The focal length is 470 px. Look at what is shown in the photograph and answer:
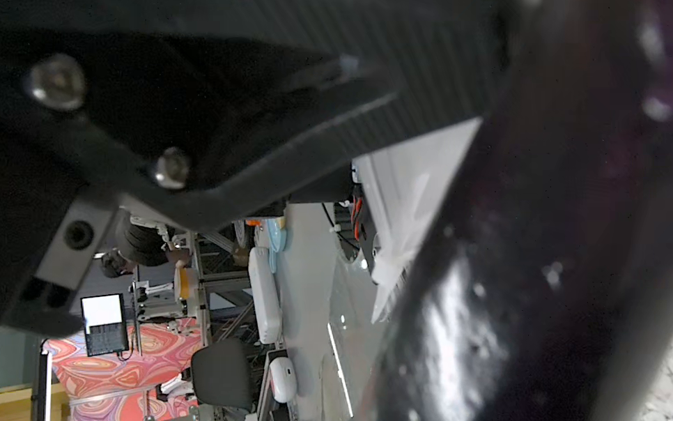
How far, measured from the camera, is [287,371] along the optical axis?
0.75 meters

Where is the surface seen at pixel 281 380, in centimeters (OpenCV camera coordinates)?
(-7.9, 24.8, 74.1)

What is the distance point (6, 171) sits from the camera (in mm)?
85

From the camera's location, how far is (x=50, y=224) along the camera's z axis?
0.09m

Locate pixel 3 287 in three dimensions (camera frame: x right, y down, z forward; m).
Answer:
(-0.052, 0.012, 0.087)

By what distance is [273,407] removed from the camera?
2.693 feet

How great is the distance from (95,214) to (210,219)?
22mm

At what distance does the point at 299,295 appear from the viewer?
2.225ft

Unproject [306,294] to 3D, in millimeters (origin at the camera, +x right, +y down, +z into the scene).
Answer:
(-34, 106, 638)

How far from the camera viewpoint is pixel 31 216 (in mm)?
89

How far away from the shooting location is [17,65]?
0.07 m

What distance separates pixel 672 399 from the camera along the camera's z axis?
14.2 cm

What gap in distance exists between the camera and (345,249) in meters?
0.47
